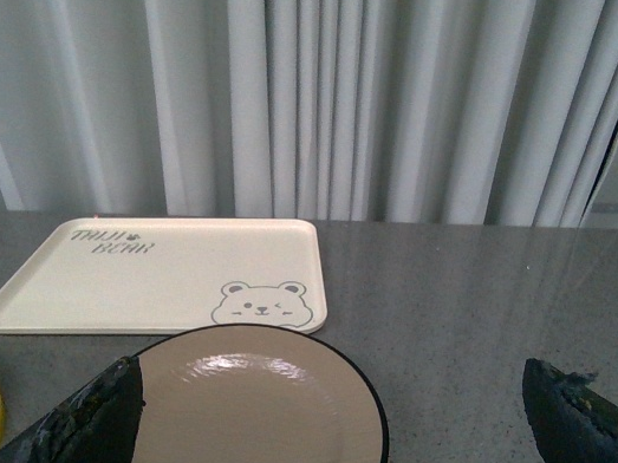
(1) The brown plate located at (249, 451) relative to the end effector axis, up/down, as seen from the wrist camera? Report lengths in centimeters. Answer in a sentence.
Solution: For the arm to point straight at the brown plate located at (249, 451), its up/down shift in the gripper's own frame is 22.8 cm down.
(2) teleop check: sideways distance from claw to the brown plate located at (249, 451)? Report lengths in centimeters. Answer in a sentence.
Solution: I need to move sideways to line up with the brown plate located at (249, 451), and the move is 3.4 cm to the left.
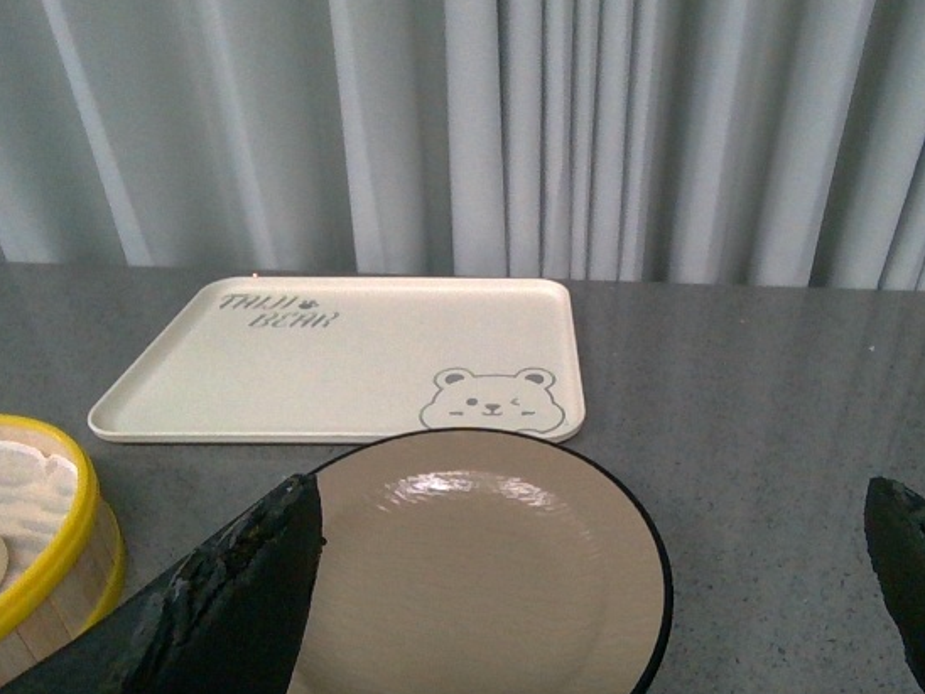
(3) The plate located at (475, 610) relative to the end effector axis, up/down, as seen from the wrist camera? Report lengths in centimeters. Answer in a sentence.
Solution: For the arm to point straight at the plate located at (475, 610), its up/down shift in the gripper's own frame is 22.8 cm down.
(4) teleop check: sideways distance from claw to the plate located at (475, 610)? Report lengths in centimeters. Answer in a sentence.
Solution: I need to move sideways to line up with the plate located at (475, 610), and the move is 3.4 cm to the left.
